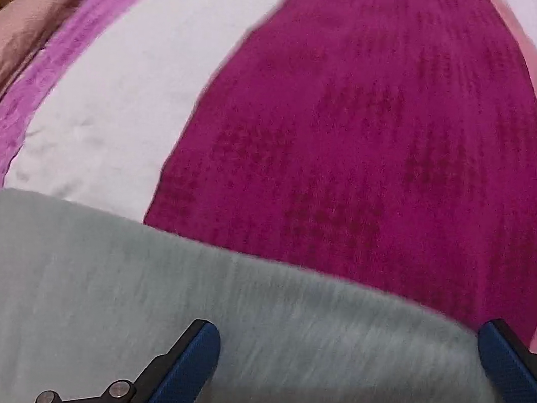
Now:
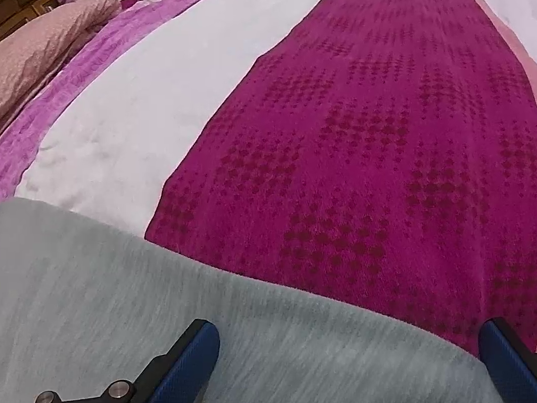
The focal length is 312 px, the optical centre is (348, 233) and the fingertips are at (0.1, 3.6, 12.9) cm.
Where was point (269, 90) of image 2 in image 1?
[261, 63]
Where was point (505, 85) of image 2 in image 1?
[500, 60]
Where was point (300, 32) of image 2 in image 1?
[292, 2]
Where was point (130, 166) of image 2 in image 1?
[123, 149]
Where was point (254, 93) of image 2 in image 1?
[247, 67]
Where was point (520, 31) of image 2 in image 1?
[515, 5]
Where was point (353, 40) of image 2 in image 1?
[347, 11]
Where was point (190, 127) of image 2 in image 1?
[184, 104]
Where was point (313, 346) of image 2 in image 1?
[320, 324]
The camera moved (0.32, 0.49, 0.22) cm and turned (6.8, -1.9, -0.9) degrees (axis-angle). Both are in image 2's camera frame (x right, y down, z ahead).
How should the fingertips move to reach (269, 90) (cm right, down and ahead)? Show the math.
In image 1: (261, 63)
Lens distortion: too large to triangulate
Estimated depth ≈ 15.7 cm
Right of the camera ≈ -4.4 cm
Down from the camera ≈ -8.0 cm
Offset = (right, down, depth) - fingertips = (-4.4, -8.0, 15.7) - (0.1, 3.6, 12.9) = (-4.5, -11.6, 2.8) cm
Between the fingers? no
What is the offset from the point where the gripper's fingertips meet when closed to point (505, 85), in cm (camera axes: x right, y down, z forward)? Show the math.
In image 1: (500, 60)
Lens distortion: too large to triangulate
Estimated depth ≈ 14.1 cm
Right of the camera ≈ 8.6 cm
Down from the camera ≈ -8.1 cm
Offset = (right, down, depth) - fingertips = (8.6, -8.1, 14.1) - (0.1, 3.6, 12.9) = (8.5, -11.7, 1.2) cm
Between the fingers? no
